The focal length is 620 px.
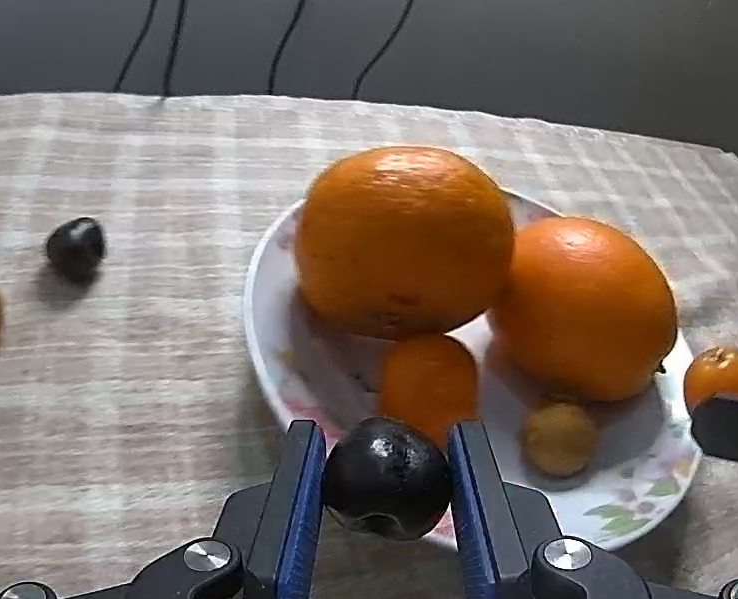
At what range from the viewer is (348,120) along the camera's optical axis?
356 millimetres

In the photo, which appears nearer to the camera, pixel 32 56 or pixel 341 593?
pixel 341 593

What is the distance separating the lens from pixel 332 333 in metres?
0.217

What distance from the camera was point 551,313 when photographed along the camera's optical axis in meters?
0.205

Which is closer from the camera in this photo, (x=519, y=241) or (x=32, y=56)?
(x=519, y=241)

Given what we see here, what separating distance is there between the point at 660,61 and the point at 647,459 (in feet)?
1.696

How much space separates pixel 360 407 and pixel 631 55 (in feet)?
1.713

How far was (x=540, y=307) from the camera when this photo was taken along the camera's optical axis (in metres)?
0.207

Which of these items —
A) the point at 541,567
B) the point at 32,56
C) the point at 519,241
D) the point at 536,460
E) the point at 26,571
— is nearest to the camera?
the point at 541,567

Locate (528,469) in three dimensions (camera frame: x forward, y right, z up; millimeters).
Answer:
(207, 56, -60)

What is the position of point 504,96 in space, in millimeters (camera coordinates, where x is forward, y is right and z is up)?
(557, 129, 194)

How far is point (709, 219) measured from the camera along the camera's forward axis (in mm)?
392

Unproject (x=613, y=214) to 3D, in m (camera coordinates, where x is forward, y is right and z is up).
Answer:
(0.358, 0.151, 0.052)

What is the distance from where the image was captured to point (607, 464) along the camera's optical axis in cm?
20.3

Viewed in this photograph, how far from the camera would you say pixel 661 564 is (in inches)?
7.54

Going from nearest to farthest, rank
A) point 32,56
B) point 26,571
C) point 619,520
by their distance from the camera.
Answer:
point 26,571 → point 619,520 → point 32,56

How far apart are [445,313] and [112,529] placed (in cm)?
12.3

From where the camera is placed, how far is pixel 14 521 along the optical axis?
0.156 m

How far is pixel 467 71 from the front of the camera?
528 millimetres

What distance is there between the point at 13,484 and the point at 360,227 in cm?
13.6

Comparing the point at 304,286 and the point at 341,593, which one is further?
the point at 304,286

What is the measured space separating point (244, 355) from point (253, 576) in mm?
150

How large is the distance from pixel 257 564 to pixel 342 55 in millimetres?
478
